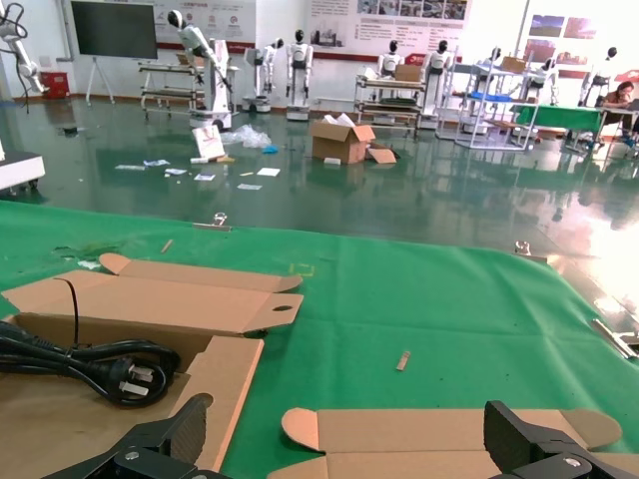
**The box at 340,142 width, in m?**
My estimate is 0.350 m.

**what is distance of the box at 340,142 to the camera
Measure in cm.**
Its depth is about 400.8 cm.

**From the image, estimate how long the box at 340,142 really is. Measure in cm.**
I'd say 56.8 cm.

